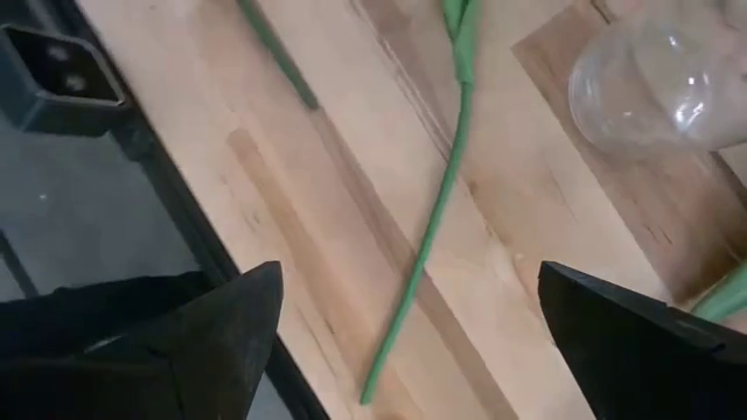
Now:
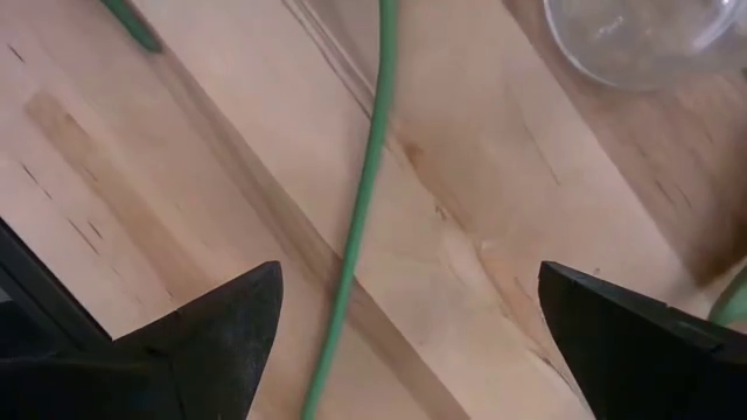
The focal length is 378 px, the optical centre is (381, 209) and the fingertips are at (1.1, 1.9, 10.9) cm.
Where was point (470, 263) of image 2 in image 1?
[508, 268]
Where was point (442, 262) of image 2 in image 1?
[487, 265]
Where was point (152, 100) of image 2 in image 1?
[308, 141]
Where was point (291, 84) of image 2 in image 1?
[396, 135]
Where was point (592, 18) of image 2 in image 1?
[601, 111]
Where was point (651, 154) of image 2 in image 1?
[642, 205]
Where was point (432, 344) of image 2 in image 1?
[475, 325]
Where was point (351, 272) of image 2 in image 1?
[422, 264]
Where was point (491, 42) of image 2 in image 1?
[533, 120]
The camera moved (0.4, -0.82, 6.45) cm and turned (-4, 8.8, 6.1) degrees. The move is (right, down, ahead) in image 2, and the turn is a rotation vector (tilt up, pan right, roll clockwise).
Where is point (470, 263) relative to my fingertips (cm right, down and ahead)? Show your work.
In image 1: (508, 268)
Lens distortion: small
Corrected for the turn = (508, 268) rotated by (4, -8.8, -6.1) degrees = (449, 229)
Shift in y = 229 - 263 = -34 px
Pixels from centre = 229 - 209 = 20 px
Depth = (focal length * move down - pixels from centre * move ahead) / shift = (378 * (-0.82) - 20 * 6.45) / (-34) = (-309.96 - 129) / (-34) = -438.96 / (-34) = 12.9 cm
Right of the camera = (x - centre x) * depth / focal length = (470 - 381) * 12.9 / 378 = 3.0 cm
Down from the camera = (y - centre y) * depth / focal length = (263 - 209) * 12.9 / 378 = 1.8 cm
From the fingertips = (right, down, depth) - fingertips = (3.0, 1.8, 12.9) - (1.1, 1.9, 10.9) = (1.9, -0.1, 2.0) cm
Would closing now pinch that exact spot? no
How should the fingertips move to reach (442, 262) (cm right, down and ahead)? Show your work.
In image 1: (487, 265)
Lens distortion: small
Corrected for the turn = (487, 265) rotated by (4, -8.8, -6.1) degrees = (430, 229)
Shift in y = 229 - 262 = -33 px
Pixels from centre = 229 - 209 = 20 px
Depth = (focal length * move down - pixels from centre * move ahead) / shift = (378 * (-0.82) - 20 * 6.45) / (-33) = (-309.96 - 129) / (-33) = -438.96 / (-33) = 13.3 cm
Right of the camera = (x - centre x) * depth / focal length = (442 - 381) * 13.3 / 378 = 2.1 cm
Down from the camera = (y - centre y) * depth / focal length = (262 - 209) * 13.3 / 378 = 1.9 cm
From the fingertips = (right, down, depth) - fingertips = (2.1, 1.9, 13.3) - (1.1, 1.9, 10.9) = (1.0, 0.0, 2.4) cm
Would closing now pinch that exact spot? no
